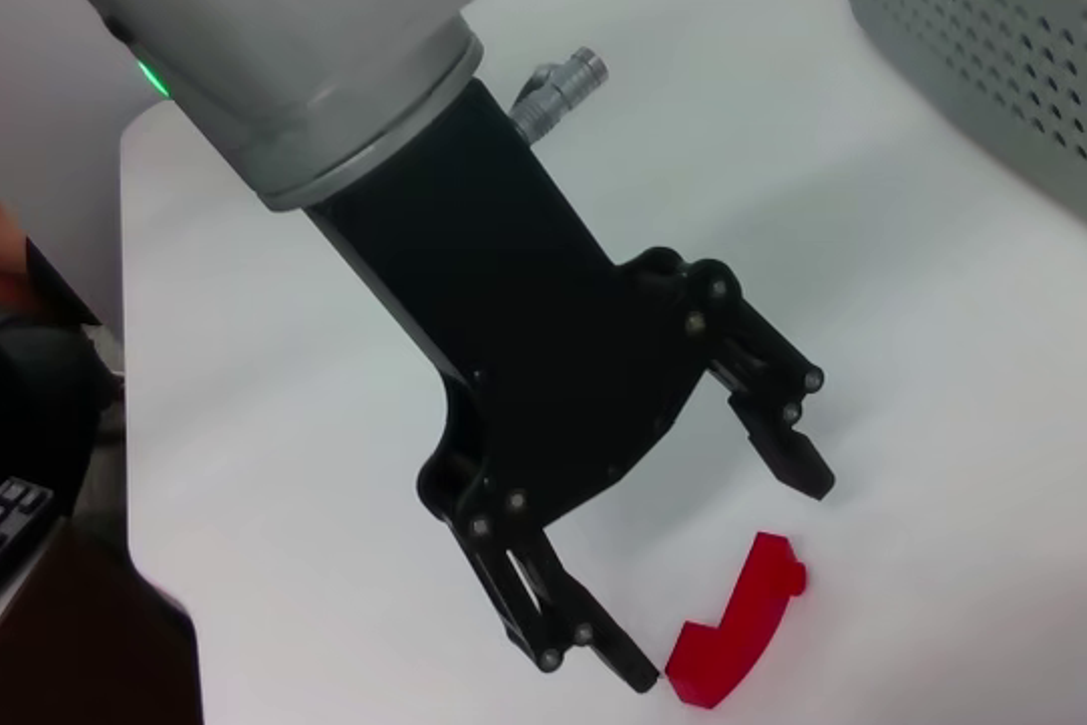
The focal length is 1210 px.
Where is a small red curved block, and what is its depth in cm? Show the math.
Location: (714, 657)
Endpoints: (677, 696), (793, 555)
Apparent span = sqrt((793 - 677)^2 + (696 - 555)^2) = 183 px
Real span: about 4.9 cm
Depth = focal length * real span / apparent span = 1210 * 4.9 / 183 = 32.4 cm
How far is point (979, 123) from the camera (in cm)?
41.9
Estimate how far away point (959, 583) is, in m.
0.317
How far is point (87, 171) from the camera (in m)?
0.779
